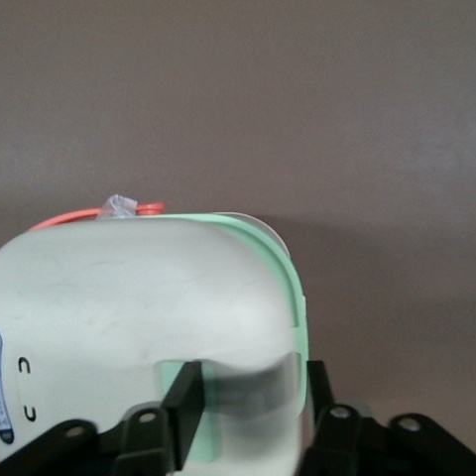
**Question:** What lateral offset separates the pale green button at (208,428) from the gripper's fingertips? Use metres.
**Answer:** left 0.019 m

